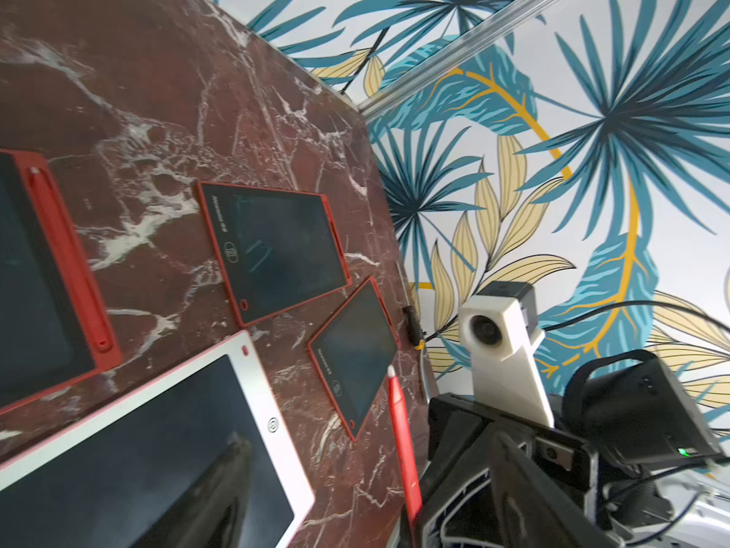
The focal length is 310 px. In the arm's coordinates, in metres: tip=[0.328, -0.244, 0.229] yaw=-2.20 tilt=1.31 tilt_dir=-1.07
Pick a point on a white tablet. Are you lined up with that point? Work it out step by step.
White tablet: at (146, 451)
Going straight down, the gripper lands at: (82, 469)
Gap right in the picture ≈ 0.033 m
Gap up in the picture ≈ 0.011 m
Picture right, in the arm's axes = (cos(yaw), sin(yaw)) = (cos(-2.20), sin(-2.20)) = (-0.589, -0.808)
Picture up, in the arm's axes = (-sin(yaw), cos(yaw)) = (0.808, -0.589)
Move = gap right × picture right + gap up × picture up = 0.033 × (-0.589, -0.808) + 0.011 × (0.808, -0.589) = (-0.011, -0.033) m
New position = tip + move = (0.328, -0.244) + (-0.011, -0.033) = (0.317, -0.277) m
Distance to move = √((-0.011)² + (-0.033)²) = 0.035 m
Lined up (within 0.02 m)? 0.035 ≥ 0.02, so no
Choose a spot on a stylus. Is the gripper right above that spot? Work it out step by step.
Stylus: at (401, 441)
Going straight down, the gripper lands at: (82, 469)
Gap right in the picture ≈ 0.042 m
Gap up in the picture ≈ 0.006 m
Picture right, in the arm's axes = (cos(yaw), sin(yaw)) = (cos(-2.20), sin(-2.20)) = (-0.589, -0.808)
Picture up, in the arm's axes = (-sin(yaw), cos(yaw)) = (0.808, -0.589)
Move = gap right × picture right + gap up × picture up = 0.042 × (-0.589, -0.808) + 0.006 × (0.808, -0.589) = (-0.020, -0.037) m
New position = tip + move = (0.328, -0.244) + (-0.020, -0.037) = (0.308, -0.281) m
Distance to move = √((-0.020)² + (-0.037)²) = 0.042 m
Lined up (within 0.02 m)? 0.042 ≥ 0.02, so no
